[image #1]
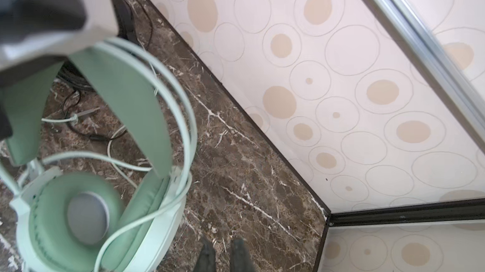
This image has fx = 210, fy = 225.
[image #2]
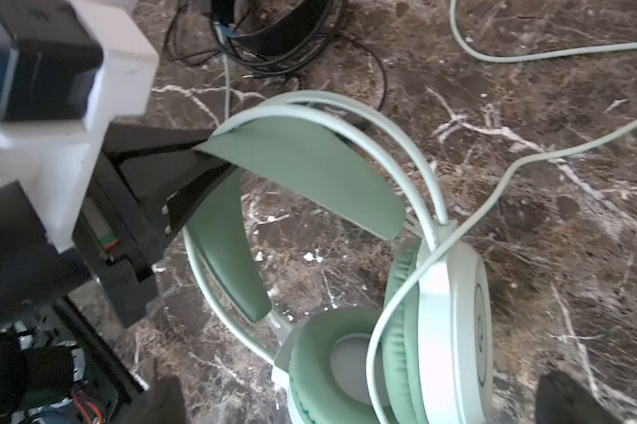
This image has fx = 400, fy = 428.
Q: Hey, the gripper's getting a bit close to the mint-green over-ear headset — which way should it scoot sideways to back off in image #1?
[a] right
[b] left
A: a
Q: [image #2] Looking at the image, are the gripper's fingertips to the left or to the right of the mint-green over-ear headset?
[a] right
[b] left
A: b
